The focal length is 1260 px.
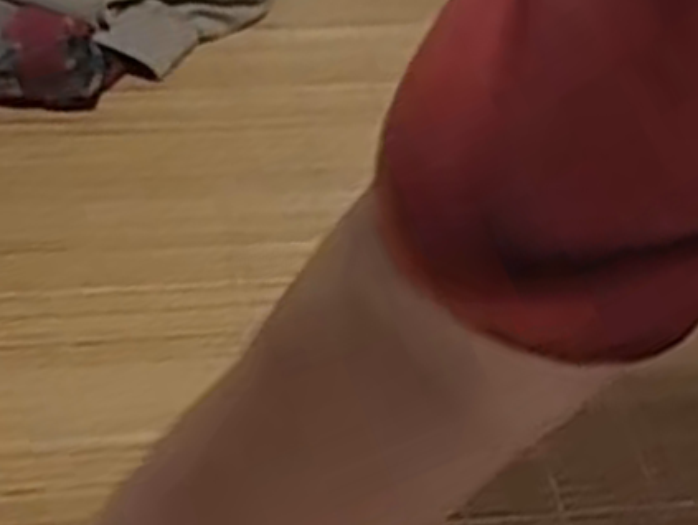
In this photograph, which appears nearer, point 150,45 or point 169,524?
point 169,524

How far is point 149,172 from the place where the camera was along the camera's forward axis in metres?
0.777

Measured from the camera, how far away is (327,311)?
0.336 metres

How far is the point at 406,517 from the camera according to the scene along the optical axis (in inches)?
14.05

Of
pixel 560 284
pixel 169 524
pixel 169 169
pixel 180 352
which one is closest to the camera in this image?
pixel 560 284

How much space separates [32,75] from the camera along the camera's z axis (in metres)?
0.795

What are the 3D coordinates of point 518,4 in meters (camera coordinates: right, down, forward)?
(0.041, -0.062, 0.296)

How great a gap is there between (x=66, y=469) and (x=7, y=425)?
38mm

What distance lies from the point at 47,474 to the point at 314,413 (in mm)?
344

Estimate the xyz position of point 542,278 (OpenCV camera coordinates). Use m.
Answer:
(0.045, 0.003, 0.293)

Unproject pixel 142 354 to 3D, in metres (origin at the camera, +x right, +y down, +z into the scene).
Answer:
(-0.113, 0.049, 0.698)

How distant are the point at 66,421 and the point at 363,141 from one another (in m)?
0.270

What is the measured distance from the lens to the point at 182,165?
78.9 cm

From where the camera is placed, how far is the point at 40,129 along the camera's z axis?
0.793 metres

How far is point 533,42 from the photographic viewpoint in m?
0.291

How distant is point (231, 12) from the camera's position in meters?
0.867

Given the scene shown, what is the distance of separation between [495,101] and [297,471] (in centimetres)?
11.5

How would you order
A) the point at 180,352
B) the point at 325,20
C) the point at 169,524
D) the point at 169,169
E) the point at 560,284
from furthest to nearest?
1. the point at 325,20
2. the point at 169,169
3. the point at 180,352
4. the point at 169,524
5. the point at 560,284

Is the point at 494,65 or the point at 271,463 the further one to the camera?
the point at 271,463

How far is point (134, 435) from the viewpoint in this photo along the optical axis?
67.6 centimetres

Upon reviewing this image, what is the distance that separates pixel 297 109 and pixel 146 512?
1.729 ft

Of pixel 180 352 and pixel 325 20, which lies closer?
pixel 180 352

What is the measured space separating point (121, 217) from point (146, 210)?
15mm
